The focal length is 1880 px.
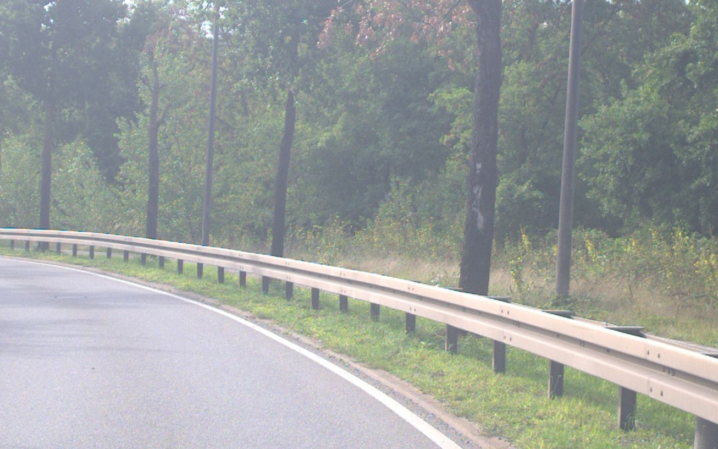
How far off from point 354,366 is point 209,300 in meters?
12.5

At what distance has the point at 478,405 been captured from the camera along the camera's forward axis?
13970 mm

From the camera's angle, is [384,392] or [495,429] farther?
[384,392]

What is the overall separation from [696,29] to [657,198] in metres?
11.2

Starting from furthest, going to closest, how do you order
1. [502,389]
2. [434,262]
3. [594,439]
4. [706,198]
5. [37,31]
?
[37,31] → [706,198] → [434,262] → [502,389] → [594,439]

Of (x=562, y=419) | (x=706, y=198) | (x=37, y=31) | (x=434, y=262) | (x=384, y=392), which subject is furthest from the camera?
(x=37, y=31)

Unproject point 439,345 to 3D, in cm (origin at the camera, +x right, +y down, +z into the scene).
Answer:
(84, 126, 1976)

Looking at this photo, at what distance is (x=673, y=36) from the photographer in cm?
5468

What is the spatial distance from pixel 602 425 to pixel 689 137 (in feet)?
112

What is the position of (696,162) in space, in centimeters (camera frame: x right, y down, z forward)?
(807, -149, 4519)

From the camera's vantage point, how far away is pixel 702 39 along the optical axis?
150 ft

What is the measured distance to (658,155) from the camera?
45256 mm

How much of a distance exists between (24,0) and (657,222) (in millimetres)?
19262

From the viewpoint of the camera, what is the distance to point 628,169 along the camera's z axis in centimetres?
4628

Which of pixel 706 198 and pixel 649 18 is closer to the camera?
pixel 706 198

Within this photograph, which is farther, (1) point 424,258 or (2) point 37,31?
(2) point 37,31

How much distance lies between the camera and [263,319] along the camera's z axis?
25.3 metres

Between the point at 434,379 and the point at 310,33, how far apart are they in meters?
15.3

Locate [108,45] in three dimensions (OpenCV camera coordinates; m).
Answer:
(-7.52, -5.30, 56.39)

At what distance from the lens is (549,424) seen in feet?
40.9

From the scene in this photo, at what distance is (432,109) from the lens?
199 feet

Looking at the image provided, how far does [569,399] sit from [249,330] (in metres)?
10.3

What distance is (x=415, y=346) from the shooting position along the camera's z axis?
1885cm
